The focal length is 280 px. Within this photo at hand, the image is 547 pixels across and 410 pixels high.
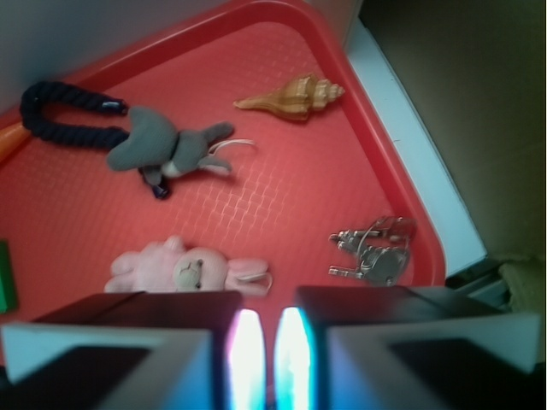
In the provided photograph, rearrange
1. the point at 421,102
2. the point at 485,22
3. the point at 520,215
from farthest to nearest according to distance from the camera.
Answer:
1. the point at 421,102
2. the point at 520,215
3. the point at 485,22

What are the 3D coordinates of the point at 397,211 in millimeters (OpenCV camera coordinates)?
(107, 2, 216)

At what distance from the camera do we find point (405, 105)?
0.775ft

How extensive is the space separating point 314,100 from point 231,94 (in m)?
0.074

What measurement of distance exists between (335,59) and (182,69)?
0.439 feet

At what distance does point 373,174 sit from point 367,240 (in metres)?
0.053

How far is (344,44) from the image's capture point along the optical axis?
0.738 ft

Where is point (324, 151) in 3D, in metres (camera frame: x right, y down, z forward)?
(0.053, -0.047, 0.229)

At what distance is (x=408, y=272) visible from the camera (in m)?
0.213

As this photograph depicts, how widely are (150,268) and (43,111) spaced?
18.9cm

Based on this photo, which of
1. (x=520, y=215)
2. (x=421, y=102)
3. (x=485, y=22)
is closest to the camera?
(x=485, y=22)

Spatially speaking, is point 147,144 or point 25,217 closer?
point 147,144

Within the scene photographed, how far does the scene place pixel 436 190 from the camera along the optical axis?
225 millimetres

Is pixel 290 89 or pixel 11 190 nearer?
pixel 290 89

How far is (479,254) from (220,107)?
0.246 metres

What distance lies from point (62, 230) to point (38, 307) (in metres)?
0.071

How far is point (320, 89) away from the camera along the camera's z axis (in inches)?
8.36

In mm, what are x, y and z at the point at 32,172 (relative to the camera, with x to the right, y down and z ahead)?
(-212, -34, 248)

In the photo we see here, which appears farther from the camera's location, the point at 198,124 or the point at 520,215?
the point at 198,124

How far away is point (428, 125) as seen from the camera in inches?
8.92

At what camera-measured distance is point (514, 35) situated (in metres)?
0.128

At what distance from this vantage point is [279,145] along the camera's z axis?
23.2 centimetres

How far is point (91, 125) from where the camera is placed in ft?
0.807
